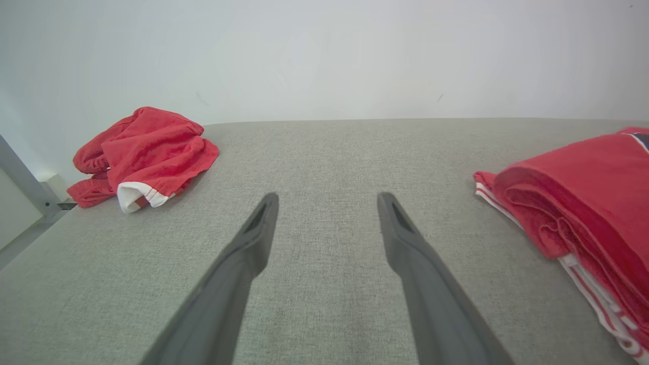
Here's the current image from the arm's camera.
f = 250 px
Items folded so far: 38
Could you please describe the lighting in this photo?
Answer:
Bright, soft and even
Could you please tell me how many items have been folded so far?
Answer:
So far, 38 items have been folded.
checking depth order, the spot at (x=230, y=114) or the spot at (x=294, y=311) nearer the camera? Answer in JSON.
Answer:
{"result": "spot at (x=294, y=311)"}
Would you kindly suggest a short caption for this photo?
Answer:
Robot gripper facing two fabric items
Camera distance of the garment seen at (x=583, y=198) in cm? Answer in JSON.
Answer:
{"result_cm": 16.9}
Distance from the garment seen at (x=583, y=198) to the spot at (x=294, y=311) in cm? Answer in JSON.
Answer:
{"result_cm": 22.8}
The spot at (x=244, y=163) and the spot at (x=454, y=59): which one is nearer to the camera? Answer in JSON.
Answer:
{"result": "spot at (x=244, y=163)"}
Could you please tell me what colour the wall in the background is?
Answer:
The wall in the background is white.
